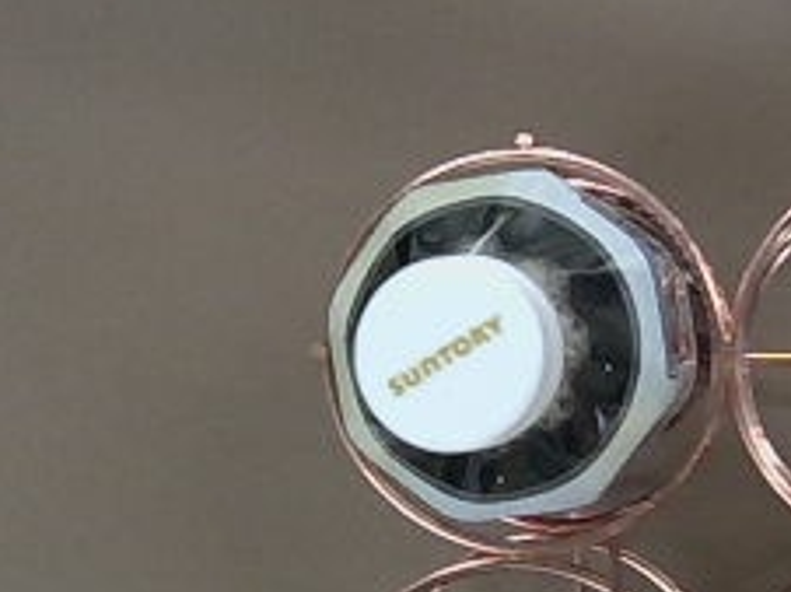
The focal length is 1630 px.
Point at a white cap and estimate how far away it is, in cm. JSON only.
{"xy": [460, 341], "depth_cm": 28.5}
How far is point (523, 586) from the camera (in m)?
0.475
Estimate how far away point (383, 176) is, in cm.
47.1
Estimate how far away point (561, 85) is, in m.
0.466
